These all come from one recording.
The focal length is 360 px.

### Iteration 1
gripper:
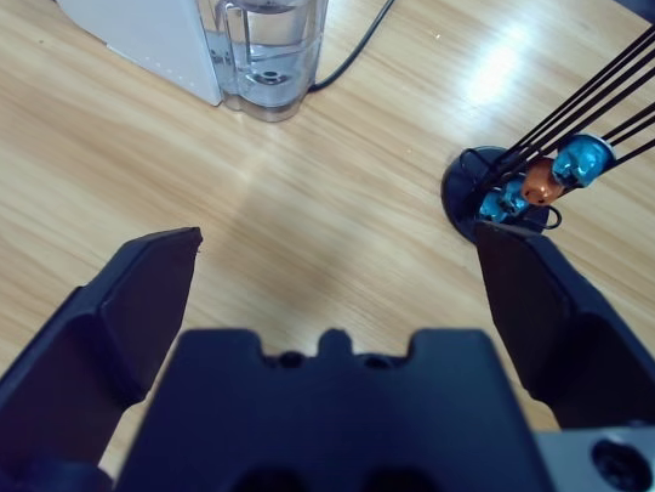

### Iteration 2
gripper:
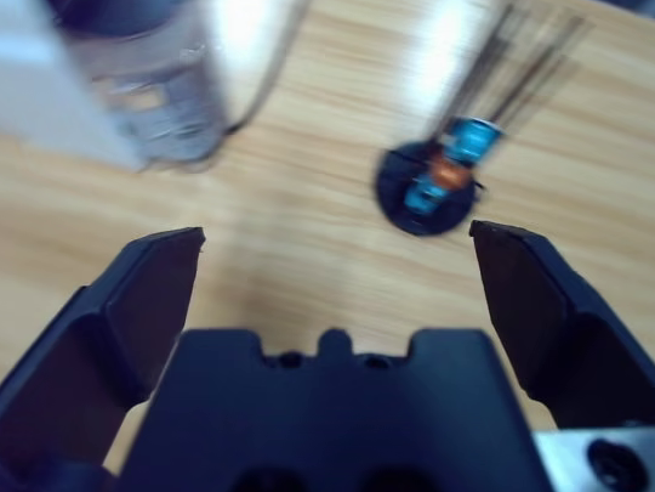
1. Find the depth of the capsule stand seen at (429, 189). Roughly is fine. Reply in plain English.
Around 12 in.
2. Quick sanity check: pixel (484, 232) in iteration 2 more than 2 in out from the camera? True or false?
true
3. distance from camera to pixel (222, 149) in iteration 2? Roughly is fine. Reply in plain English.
Around 15 in.
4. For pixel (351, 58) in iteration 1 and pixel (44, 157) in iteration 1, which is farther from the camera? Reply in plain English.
Pixel (351, 58) in iteration 1 is deeper.
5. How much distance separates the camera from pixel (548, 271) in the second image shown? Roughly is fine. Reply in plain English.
The camera is 3 in from pixel (548, 271) in the second image shown.
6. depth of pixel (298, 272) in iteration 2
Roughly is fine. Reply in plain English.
Close to 14 in.
